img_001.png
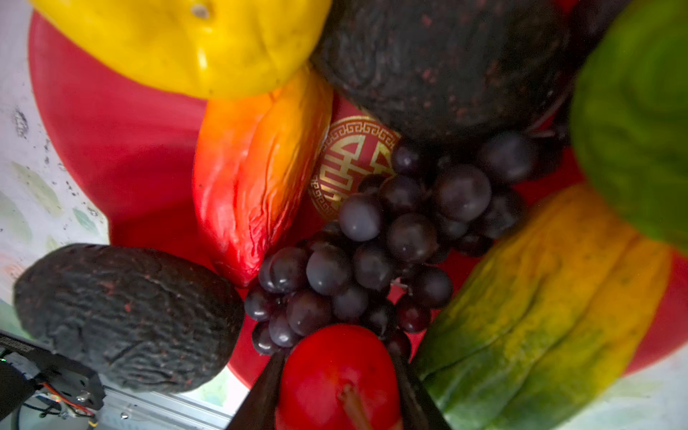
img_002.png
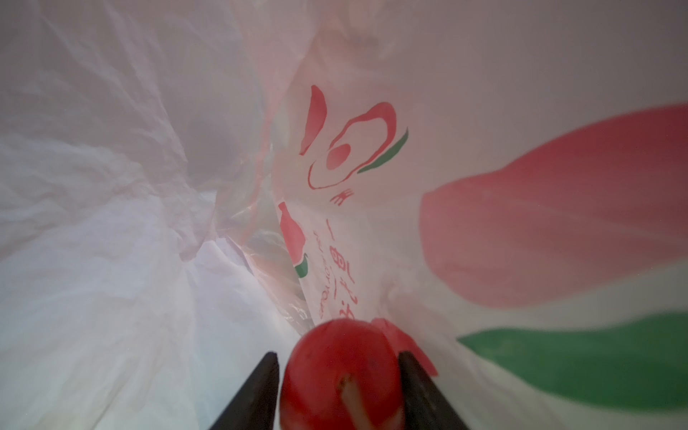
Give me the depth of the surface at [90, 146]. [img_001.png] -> Its depth is about 10.5 cm.
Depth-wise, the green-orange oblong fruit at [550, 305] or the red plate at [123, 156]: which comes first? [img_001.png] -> The green-orange oblong fruit, I think.
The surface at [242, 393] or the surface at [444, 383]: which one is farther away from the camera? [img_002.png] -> That's the surface at [444, 383].
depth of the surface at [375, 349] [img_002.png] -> It's 8.5 cm away.
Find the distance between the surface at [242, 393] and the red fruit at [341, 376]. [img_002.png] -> I get 3.0 cm.
